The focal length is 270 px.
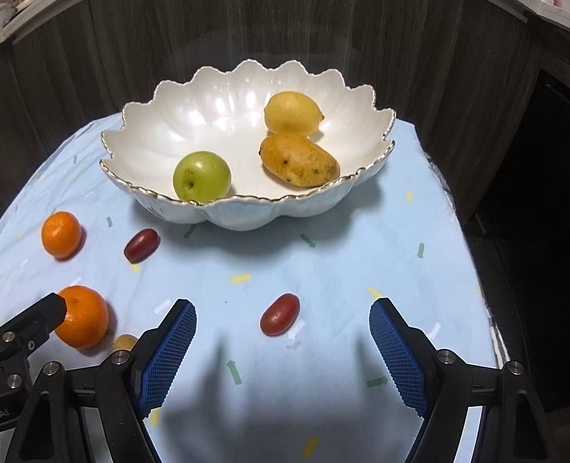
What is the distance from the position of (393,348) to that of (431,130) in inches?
23.67

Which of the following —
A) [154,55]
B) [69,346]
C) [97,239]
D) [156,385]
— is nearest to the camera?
[156,385]

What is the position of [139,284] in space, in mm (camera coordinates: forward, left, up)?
(185, 113, -41)

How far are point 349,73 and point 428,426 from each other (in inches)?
21.80

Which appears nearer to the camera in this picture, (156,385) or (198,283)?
(156,385)

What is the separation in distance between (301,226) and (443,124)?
0.520 metres

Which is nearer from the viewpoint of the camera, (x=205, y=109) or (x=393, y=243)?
(x=393, y=243)

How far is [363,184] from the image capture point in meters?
0.250

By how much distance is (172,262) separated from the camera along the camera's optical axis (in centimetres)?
19.8

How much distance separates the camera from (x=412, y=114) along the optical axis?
0.508 m

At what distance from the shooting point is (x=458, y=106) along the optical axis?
0.467m

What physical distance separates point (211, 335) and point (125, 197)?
17.8 centimetres

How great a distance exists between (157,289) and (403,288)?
18.2 centimetres

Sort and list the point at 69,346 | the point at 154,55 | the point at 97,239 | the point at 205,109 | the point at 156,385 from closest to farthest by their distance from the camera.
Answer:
the point at 156,385 → the point at 69,346 → the point at 97,239 → the point at 205,109 → the point at 154,55

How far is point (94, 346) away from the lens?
14.7cm

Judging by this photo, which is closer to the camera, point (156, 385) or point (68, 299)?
point (156, 385)

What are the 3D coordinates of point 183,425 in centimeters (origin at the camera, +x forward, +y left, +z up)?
(12.2, 6.0, -11.7)

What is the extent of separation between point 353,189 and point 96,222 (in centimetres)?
25.7

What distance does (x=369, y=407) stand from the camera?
12.9 centimetres

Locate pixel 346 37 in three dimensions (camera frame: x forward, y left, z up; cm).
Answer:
(39.7, -11.6, 36.1)

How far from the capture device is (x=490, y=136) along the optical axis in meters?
0.499

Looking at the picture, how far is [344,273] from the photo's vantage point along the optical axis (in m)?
0.190

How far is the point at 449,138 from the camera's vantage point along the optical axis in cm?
53.7
